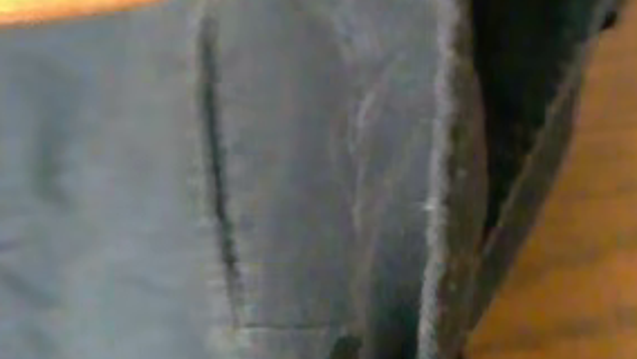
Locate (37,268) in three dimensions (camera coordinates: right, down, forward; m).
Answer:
(-0.121, 0.038, 0.335)

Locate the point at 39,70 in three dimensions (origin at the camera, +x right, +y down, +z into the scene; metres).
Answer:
(-0.132, -0.052, 0.358)

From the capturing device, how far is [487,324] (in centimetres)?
26.9

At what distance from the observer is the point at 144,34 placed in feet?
1.094

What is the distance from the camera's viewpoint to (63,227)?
334mm

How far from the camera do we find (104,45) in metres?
0.345

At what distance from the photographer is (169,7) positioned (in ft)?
1.080

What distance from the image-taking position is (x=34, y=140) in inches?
13.79

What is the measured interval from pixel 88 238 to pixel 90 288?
2.1 cm

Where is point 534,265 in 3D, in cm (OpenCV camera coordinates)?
(8.1, 3.2, 26.7)

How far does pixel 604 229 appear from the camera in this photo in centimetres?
26.1

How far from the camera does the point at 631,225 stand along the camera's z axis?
258mm

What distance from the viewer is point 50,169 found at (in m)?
0.343
